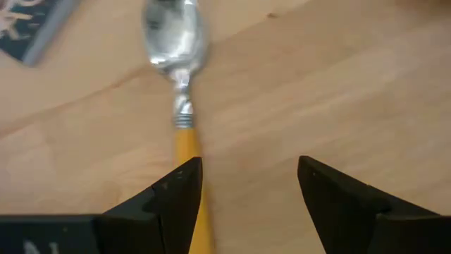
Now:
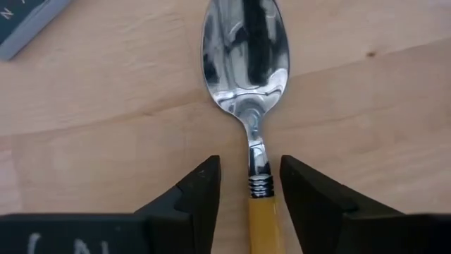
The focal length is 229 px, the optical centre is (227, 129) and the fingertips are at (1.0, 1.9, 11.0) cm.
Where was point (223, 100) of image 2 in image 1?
[157, 64]
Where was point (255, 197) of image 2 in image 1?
[179, 128]
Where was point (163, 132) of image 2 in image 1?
[127, 98]
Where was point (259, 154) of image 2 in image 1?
[184, 99]
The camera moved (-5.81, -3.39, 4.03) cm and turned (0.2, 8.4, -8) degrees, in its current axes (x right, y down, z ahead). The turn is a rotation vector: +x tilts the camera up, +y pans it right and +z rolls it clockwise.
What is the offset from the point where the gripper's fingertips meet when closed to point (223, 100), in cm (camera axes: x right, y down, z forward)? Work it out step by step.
Match in image 1: (157, 64)
Lens distortion: small
With the camera's turn undone = (157, 64) rotated by (-0.2, -8.4, 8) degrees = (129, 49)
Disparity in x = 129 - 223 = -94 px
Pixels from centre = 129 - 227 = -98 px
Depth = (focal length * move right - pixels from centre * move ahead) / disparity = (229 * (-5.81) - (-98) * 4.03) / (-94) = (-1330.49 - (-394.94)) / (-94) = -935.55 / (-94) = 10.0 cm
Right of the camera = (x - centre x) * depth / focal length = (223 - 227) * 10.0 / 229 = -0.2 cm
Down from the camera = (y - centre y) * depth / focal length = (100 - 129) * 10.0 / 229 = -1.3 cm
From the fingertips = (right, down, depth) - fingertips = (-0.2, -1.3, 10.0) - (1.0, 1.9, 11.0) = (-1.2, -3.2, -1.0) cm
If I closed now, would that point be between the fingertips? no
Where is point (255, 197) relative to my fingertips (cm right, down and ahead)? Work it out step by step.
Match in image 1: (179, 128)
Lens distortion: small
With the camera's turn undone = (179, 128) rotated by (-0.2, -8.4, 8) degrees = (143, 119)
Disparity in x = 143 - 255 = -112 px
Pixels from centre = 143 - 227 = -84 px
Depth = (focal length * move right - pixels from centre * move ahead) / disparity = (229 * (-5.81) - (-84) * 4.03) / (-112) = (-1330.49 - (-338.52)) / (-112) = -991.97 / (-112) = 8.9 cm
Right of the camera = (x - centre x) * depth / focal length = (255 - 227) * 8.9 / 229 = 1.1 cm
Down from the camera = (y - centre y) * depth / focal length = (197 - 129) * 8.9 / 229 = 2.6 cm
From the fingertips = (right, down, depth) - fingertips = (1.1, 2.6, 8.9) - (1.0, 1.9, 11.0) = (0.1, 0.7, -2.1) cm
If I closed now, would that point be between the fingertips? yes
